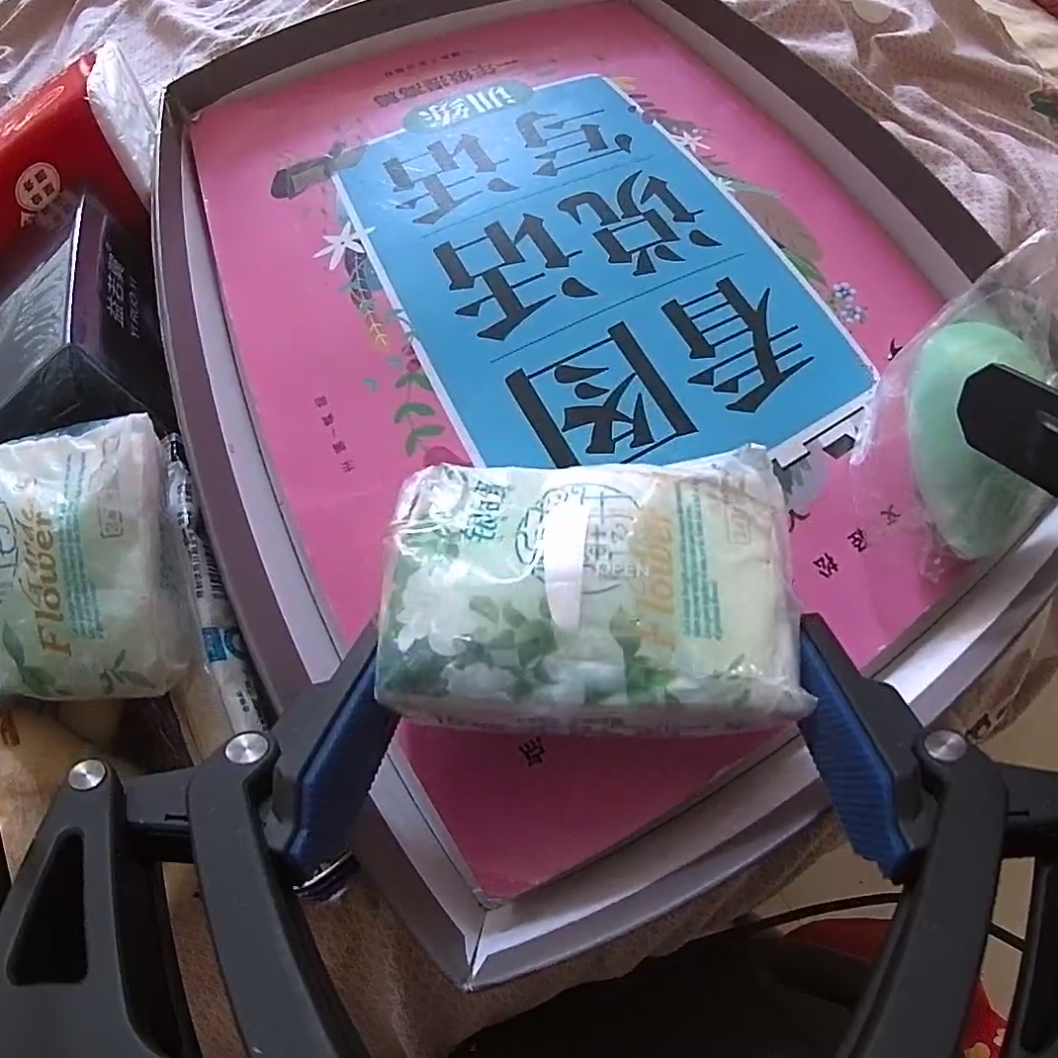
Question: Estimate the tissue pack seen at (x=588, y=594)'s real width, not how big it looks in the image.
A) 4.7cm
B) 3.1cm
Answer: A

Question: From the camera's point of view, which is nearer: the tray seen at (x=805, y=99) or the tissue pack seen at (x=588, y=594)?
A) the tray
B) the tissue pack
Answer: B

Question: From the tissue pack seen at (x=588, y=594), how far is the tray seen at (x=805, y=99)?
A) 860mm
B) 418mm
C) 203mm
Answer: C

